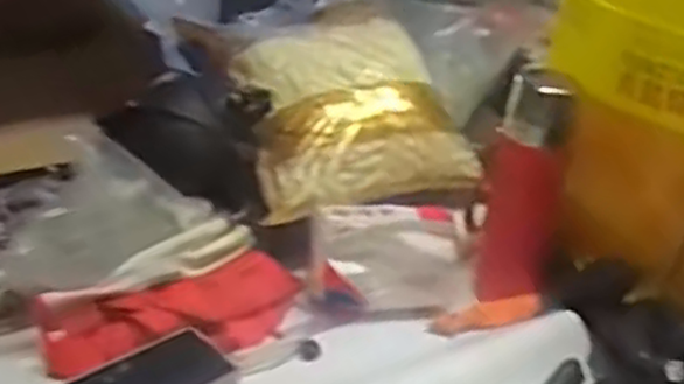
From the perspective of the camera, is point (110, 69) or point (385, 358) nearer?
point (385, 358)

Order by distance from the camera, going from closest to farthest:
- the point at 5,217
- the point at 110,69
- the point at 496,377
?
the point at 496,377
the point at 5,217
the point at 110,69

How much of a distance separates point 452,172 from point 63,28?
0.427 metres

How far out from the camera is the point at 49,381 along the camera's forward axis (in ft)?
2.291

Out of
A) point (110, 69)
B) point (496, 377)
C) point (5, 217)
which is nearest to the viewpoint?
point (496, 377)

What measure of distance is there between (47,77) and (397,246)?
0.470 metres

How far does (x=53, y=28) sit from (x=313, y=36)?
26.5 centimetres

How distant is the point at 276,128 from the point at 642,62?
0.344 m

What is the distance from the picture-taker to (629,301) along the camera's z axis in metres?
0.828

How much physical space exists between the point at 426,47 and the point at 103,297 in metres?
0.452

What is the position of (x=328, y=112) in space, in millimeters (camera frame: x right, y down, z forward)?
(-12, -75, 836)

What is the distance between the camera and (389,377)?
0.730m

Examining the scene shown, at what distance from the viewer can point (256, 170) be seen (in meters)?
0.841

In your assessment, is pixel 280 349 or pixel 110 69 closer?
pixel 280 349

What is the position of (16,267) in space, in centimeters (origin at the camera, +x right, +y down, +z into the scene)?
(-27.1, 6.4, 74.9)

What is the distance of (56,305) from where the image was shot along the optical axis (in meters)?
0.724

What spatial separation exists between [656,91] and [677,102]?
21 mm

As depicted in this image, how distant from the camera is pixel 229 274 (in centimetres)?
79.0

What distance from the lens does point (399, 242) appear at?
77.2 cm

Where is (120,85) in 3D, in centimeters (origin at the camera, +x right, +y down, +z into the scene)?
(-23.3, -11.2, 94.6)

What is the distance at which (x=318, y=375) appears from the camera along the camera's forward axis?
0.745 m

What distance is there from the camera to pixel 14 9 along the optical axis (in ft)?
2.888
